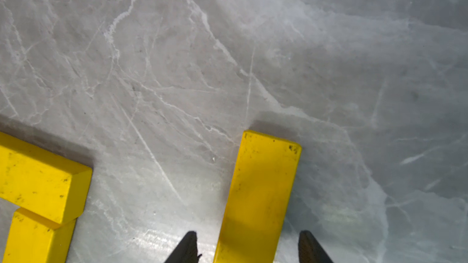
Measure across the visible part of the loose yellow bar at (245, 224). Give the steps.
Physical size ~ 3.0 cm
Edges: (222, 219), (280, 233)
Size in the image = sqrt((280 - 222)**2 + (233 - 219)**2) = 60 px
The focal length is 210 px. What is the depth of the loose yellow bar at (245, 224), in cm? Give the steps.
Depth = focal length * physical size / size in the image = 210 * 3.0 / 60 = 10.5 cm
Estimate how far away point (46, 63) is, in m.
0.134
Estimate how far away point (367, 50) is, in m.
0.108
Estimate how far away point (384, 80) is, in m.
0.107
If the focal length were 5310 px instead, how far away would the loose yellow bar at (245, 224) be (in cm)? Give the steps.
Depth = focal length * physical size / size in the image = 5310 * 3.0 / 60 = 265.5 cm
